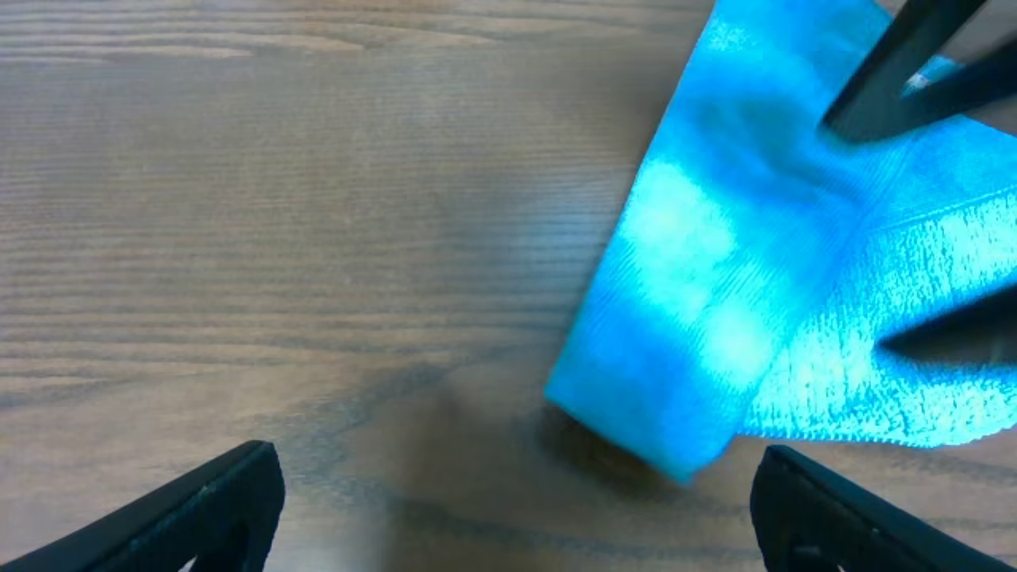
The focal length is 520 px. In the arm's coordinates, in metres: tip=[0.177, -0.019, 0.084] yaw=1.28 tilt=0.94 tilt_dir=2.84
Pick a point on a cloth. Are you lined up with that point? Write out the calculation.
Cloth: at (803, 240)
Where the gripper would land, going straight down: (501, 511)
Error right in the image ≈ 0.129 m
Error up in the image ≈ 0.107 m
Image right, in the arm's axes = (cos(yaw), sin(yaw)) = (cos(1.28), sin(1.28)) = (0.287, 0.958)
Image up, in the arm's axes = (-sin(yaw), cos(yaw)) = (-0.958, 0.287)
Move = error right × image right + error up × image up = 0.129 × (0.287, 0.958) + 0.107 × (-0.958, 0.287) = (-0.065, 0.154) m
New position = tip + move = (0.177, -0.019) + (-0.065, 0.154) = (0.112, 0.135) m
Distance to move = √((-0.065)² + 0.154²) = 0.167 m
Lined up (within 0.02 m)? 0.167 ≥ 0.02, so no
